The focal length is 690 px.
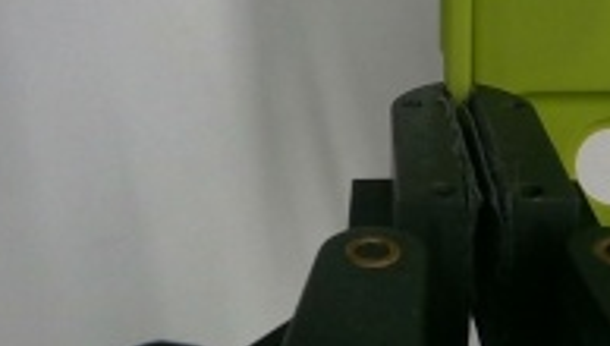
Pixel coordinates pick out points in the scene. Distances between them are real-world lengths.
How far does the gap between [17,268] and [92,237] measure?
0.052 feet

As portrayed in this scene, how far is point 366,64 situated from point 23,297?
9.8 cm

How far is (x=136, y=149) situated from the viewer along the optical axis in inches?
6.63

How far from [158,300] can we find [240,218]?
0.026 m

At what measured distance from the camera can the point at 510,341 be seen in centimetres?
8.1

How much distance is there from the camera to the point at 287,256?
174mm

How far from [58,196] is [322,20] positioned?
7.8cm

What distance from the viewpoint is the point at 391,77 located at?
186mm

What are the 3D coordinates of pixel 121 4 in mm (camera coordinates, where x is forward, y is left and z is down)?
(171, 44, -42)

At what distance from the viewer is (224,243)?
6.71 inches

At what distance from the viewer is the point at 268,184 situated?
175 mm

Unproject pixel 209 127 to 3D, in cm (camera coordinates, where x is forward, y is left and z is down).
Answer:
(17.3, 2.3, -1.2)

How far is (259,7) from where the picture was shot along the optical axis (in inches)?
7.07

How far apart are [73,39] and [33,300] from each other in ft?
0.195

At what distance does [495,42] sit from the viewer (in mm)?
140

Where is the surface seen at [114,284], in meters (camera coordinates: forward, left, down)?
(0.164, 0.042, 0.024)

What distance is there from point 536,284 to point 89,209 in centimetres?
11.4

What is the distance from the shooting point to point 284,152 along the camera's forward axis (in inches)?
6.95
